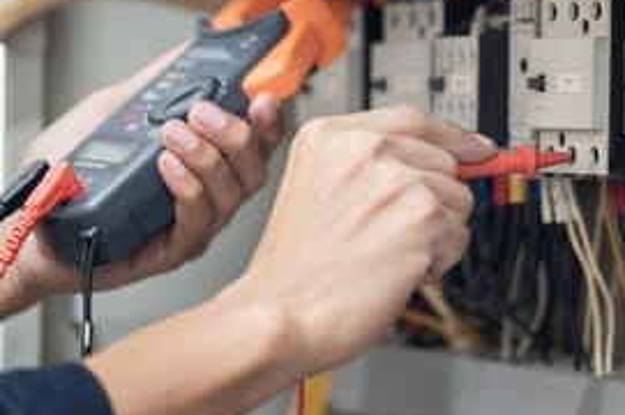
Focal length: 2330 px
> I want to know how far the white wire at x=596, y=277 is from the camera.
The depth is 144.8 cm.
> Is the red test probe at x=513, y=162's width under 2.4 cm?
Yes
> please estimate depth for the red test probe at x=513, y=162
Somewhere near 130.0 cm.
